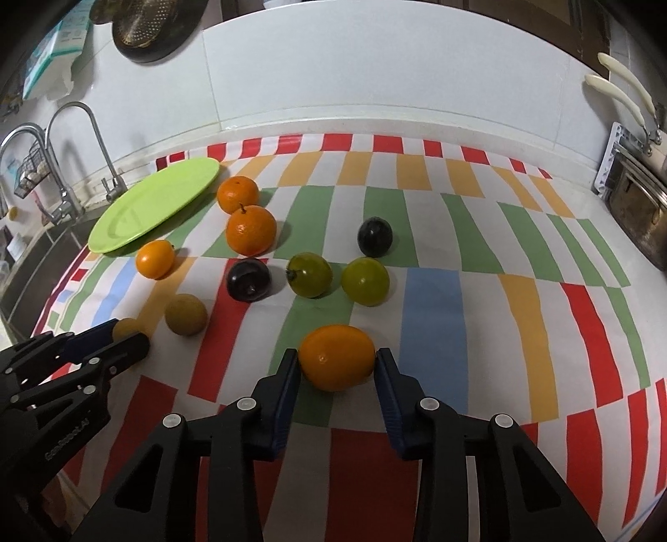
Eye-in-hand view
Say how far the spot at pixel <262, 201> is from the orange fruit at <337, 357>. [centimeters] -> 19.9 cm.
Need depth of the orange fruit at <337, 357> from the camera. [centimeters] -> 10.4 cm.
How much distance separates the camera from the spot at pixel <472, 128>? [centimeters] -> 29.7 cm.
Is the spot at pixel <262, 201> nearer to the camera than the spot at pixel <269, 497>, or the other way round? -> The spot at pixel <269, 497>.
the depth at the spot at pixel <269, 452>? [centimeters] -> 6.2 cm.
